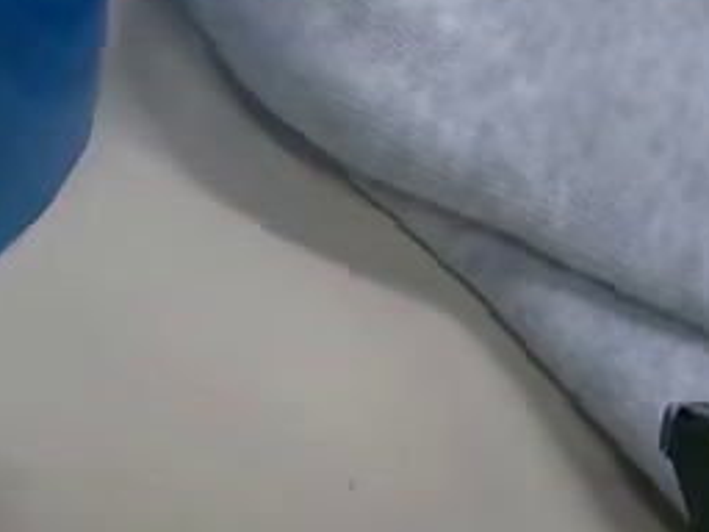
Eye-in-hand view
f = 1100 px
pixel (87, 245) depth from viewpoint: 0.146 m
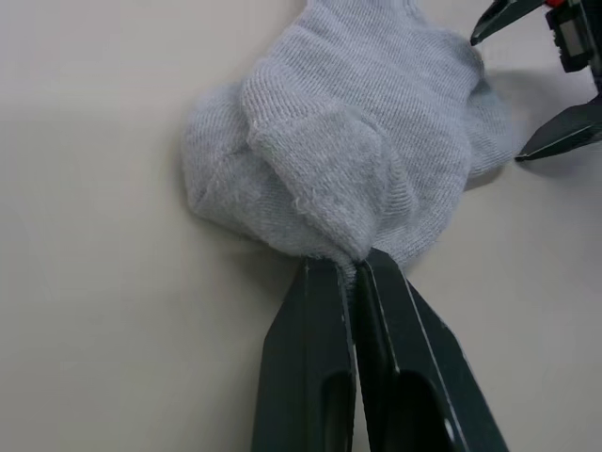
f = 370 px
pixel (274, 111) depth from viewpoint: 0.084 m
